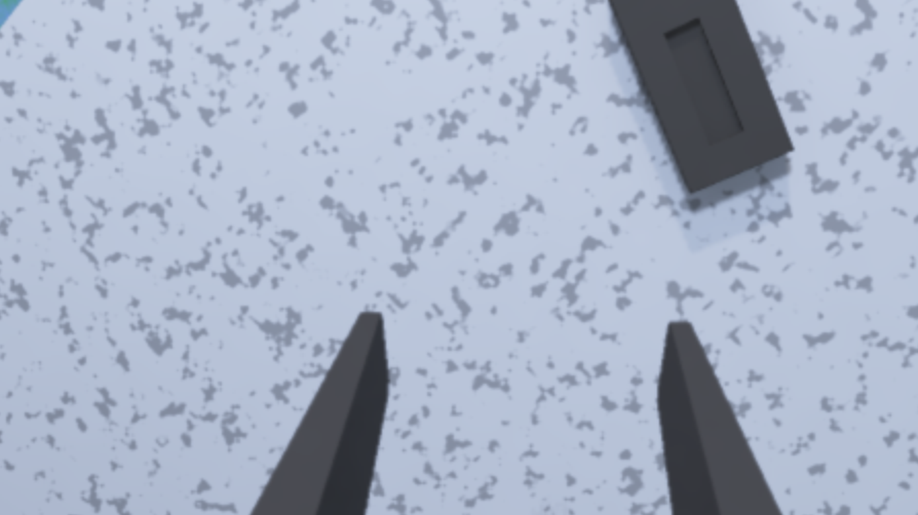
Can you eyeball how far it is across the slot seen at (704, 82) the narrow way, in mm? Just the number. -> 10
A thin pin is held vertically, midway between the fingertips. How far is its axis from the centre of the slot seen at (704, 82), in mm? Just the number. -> 56
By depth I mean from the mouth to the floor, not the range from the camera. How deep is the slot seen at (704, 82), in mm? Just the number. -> 3
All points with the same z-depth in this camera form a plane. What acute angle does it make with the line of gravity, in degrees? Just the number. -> 74
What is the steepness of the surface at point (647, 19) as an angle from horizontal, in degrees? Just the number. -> 0
